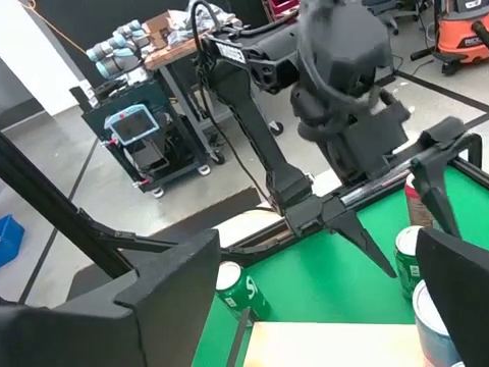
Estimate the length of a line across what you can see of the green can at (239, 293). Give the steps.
True span ~ 6.0 cm
Edges: (227, 305), (254, 281)
Span in pixels = sqrt((254 - 227)**2 + (305 - 281)**2) = 36 px
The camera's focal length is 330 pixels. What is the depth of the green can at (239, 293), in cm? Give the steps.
Depth = focal length * true span / span in pixels = 330 * 6.0 / 36 = 55.0 cm
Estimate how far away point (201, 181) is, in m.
2.78
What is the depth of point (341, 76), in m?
0.27
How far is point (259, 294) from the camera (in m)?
0.59
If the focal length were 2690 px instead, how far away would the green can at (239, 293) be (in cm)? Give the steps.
Depth = focal length * true span / span in pixels = 2690 * 6.0 / 36 = 448.3 cm
